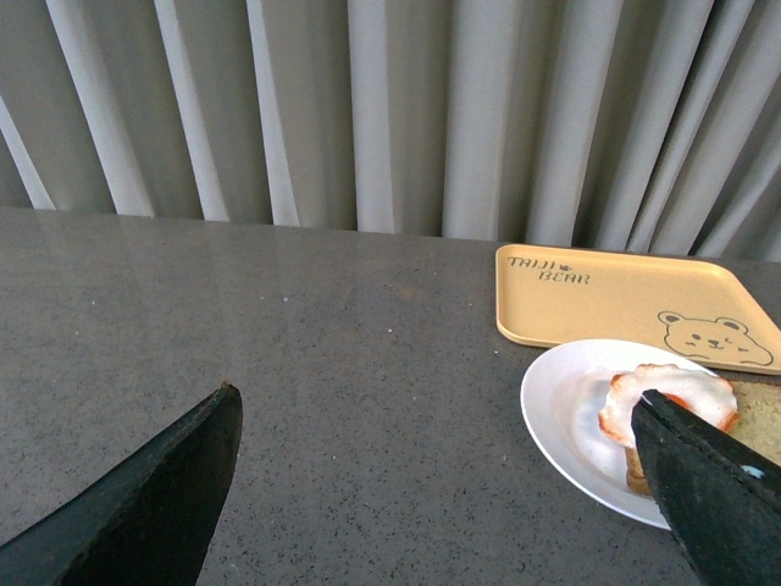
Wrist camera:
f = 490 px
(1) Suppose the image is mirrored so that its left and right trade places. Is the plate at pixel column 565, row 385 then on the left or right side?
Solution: Left
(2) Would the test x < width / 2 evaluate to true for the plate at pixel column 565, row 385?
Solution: No
